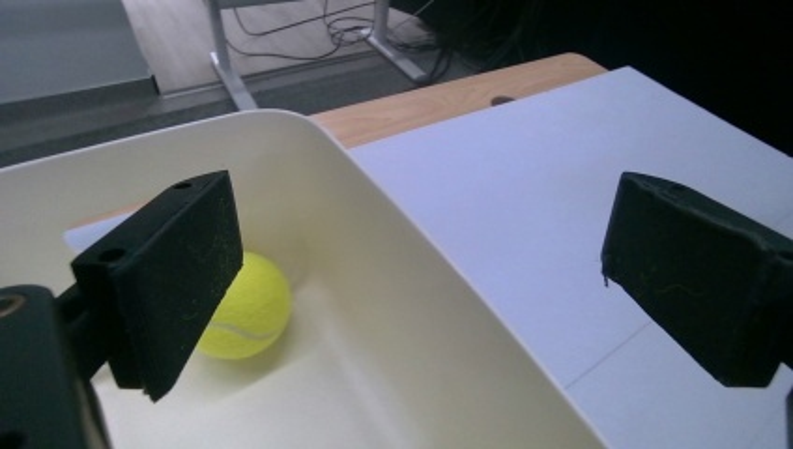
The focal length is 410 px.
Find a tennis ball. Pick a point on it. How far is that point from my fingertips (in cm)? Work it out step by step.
Where the fingertips would meet: pixel (414, 206), depth: about 10.8 cm
Tennis ball: pixel (249, 320), depth: about 24.0 cm
Ahead = object depth - fingertip depth = 24.0 - 10.8 = 13.2 cm
Right of the fingertips: about -9.1 cm
Down from the fingertips: about 6.2 cm
Total distance = sqrt(ahead^2 + right^2 + down^2) = sqrt(13.2^2 + (-9.1)^2 + 6.2^2) = 17.2 cm
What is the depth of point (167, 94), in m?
1.602
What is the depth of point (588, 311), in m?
0.329
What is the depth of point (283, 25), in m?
2.135
